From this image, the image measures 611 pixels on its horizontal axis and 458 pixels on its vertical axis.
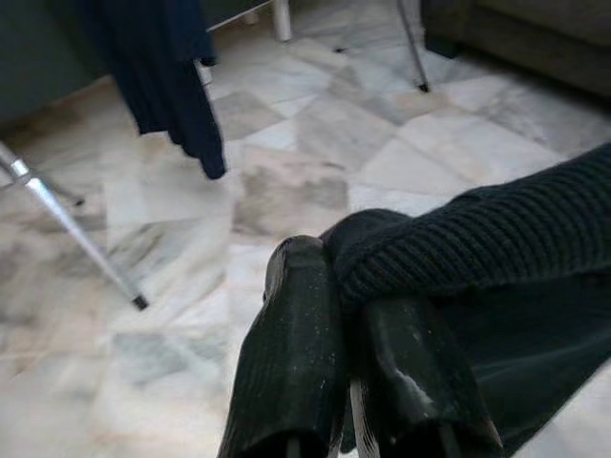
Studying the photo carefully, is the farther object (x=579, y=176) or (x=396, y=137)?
(x=396, y=137)

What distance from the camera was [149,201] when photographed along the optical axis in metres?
1.00

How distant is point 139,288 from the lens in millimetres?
846

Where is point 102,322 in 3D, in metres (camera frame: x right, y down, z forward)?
(-0.437, 0.201, 0.809)

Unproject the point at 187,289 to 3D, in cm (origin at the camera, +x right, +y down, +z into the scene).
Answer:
(-26.4, 13.6, 83.4)

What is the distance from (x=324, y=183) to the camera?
0.98 metres

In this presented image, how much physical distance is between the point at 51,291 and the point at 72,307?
77mm

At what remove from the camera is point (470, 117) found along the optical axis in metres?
1.08

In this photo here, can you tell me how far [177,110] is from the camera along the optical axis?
78.5cm

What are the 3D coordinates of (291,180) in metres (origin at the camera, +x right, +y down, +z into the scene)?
(-0.046, -0.120, 0.998)

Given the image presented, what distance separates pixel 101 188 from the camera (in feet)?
3.42

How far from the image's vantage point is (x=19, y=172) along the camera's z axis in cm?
69.5

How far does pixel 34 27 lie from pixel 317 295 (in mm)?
1094

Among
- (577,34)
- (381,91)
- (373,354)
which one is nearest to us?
(373,354)

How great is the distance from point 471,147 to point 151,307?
873mm

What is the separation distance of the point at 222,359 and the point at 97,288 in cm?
34.7

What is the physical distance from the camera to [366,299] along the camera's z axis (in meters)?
0.06

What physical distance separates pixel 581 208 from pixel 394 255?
1.19 inches

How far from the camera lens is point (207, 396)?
70.7cm

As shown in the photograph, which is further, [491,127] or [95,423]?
[491,127]

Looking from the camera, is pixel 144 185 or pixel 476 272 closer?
pixel 476 272

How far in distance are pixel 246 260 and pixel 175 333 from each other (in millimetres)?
213

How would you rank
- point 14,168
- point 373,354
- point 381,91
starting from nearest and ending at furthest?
point 373,354 < point 14,168 < point 381,91
